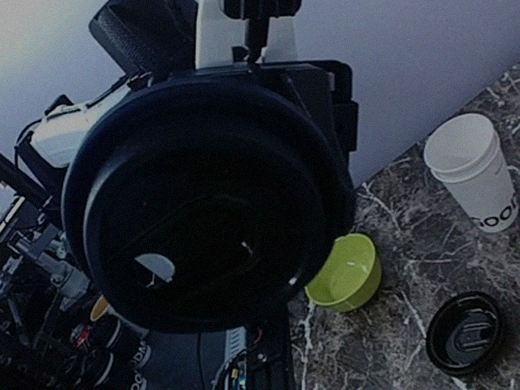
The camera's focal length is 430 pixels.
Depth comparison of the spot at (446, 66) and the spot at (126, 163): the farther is the spot at (446, 66).
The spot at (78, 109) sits 42.2 centimetres from the camera.
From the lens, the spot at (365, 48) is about 68.5 centimetres away.
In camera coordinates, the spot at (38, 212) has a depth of 90.7 centimetres.
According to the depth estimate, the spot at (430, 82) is 71.7 centimetres from the camera.
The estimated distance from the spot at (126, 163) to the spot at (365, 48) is 66.0 centimetres.
